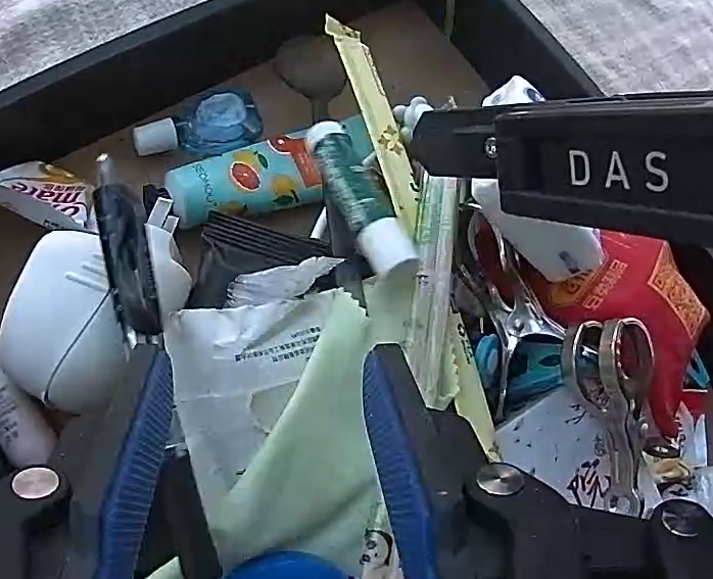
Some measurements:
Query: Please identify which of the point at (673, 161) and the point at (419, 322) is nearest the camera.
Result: The point at (673, 161).
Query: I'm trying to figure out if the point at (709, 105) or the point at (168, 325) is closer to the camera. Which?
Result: The point at (709, 105).
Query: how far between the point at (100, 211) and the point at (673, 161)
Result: 15.9 centimeters.
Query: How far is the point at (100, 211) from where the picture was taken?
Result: 17.9 centimeters.
